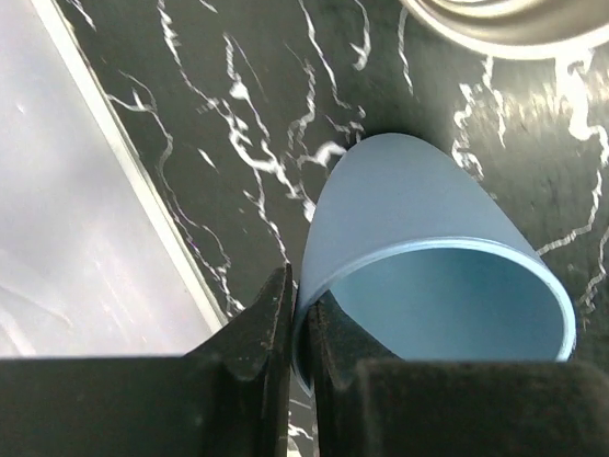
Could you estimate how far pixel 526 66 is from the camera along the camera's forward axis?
0.571 ft

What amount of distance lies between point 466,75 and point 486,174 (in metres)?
0.048

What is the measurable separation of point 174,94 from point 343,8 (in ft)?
0.286

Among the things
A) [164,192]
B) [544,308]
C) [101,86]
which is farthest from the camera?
[164,192]

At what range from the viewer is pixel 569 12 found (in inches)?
4.44

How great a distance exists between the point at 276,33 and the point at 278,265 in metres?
0.123

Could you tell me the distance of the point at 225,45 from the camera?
0.188 metres

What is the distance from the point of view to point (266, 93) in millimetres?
197

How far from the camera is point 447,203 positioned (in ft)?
0.391

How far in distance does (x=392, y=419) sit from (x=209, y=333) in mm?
269

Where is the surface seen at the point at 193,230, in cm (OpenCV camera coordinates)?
(-6.3, 0.1, 24.4)

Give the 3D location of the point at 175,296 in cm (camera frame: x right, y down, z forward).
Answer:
(-8.2, 4.3, 27.3)

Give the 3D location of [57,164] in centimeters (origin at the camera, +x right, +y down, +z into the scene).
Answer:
(-12.7, -3.3, 21.9)

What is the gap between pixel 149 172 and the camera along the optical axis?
8.99 inches

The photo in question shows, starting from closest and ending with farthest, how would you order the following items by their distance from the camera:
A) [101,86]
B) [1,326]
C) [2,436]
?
[2,436] → [1,326] → [101,86]

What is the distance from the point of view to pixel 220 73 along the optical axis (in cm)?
19.5

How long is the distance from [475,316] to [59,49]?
218mm

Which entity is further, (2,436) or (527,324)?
(527,324)

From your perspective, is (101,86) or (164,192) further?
(164,192)

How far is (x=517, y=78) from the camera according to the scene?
17.7 centimetres

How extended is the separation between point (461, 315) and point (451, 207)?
58 millimetres

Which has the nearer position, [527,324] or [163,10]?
[527,324]

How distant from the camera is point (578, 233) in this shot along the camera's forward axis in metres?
0.208
